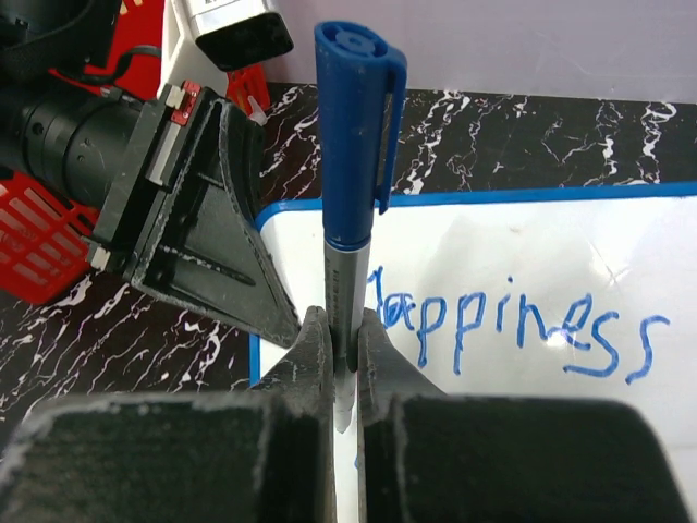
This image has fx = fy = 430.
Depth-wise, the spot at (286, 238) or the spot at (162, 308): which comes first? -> The spot at (286, 238)
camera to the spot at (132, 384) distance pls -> 357 mm
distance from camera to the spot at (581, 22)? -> 410 mm
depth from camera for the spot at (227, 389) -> 334 mm
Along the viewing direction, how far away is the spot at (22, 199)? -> 381 mm
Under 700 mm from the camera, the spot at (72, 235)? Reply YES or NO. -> YES
